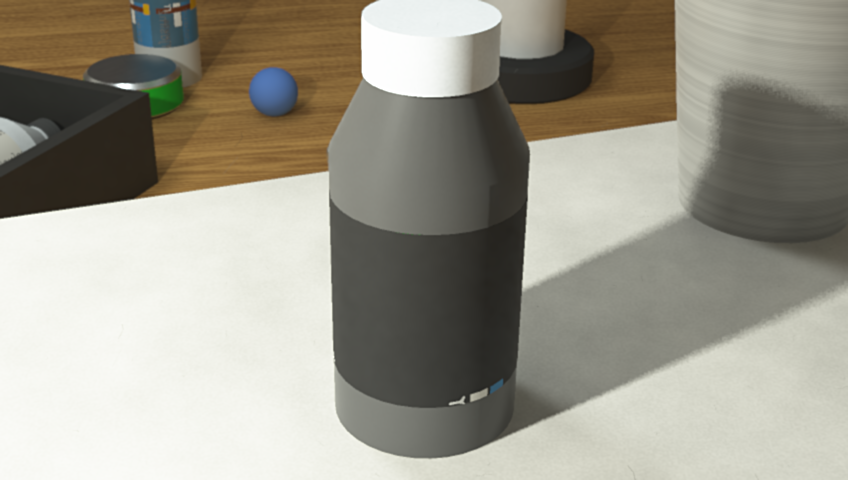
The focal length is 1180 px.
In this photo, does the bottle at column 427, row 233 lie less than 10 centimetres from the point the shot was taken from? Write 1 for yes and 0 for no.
0
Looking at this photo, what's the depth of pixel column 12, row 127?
approx. 85.0 centimetres
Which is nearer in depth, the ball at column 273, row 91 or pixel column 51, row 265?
pixel column 51, row 265
